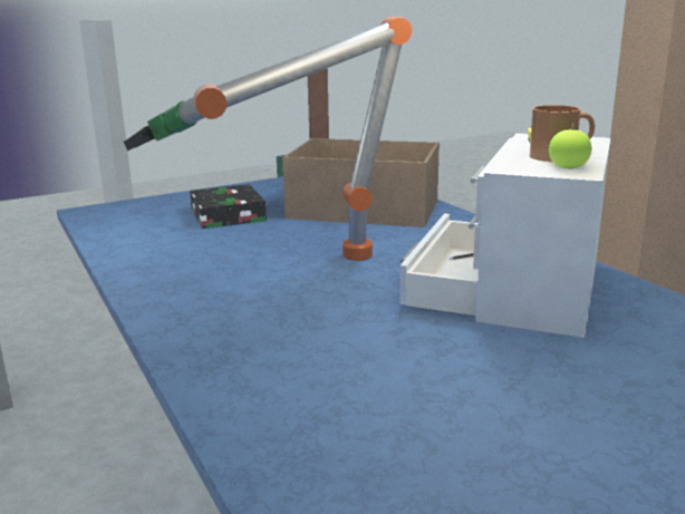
Q: What's the camera's distance to the box at (x=228, y=206)?
A: 1.82 meters.
Q: Give the depth of the mug at (x=553, y=126) relative to the camera.
A: 1.23 meters.
Q: Can you see whether the spot at pixel (x=372, y=120) or the spot at pixel (x=316, y=192) is farther from the camera?
A: The spot at pixel (x=316, y=192).
Q: Taking the spot at pixel (x=570, y=285) as the closer one, how much farther is the spot at pixel (x=271, y=185)?
A: 1.03 meters.
Q: When you look at this photo, can you tell me which of the two, the spot at pixel (x=63, y=453) or the spot at pixel (x=591, y=251), is positioned farther away from the camera that took it?
A: The spot at pixel (x=63, y=453).
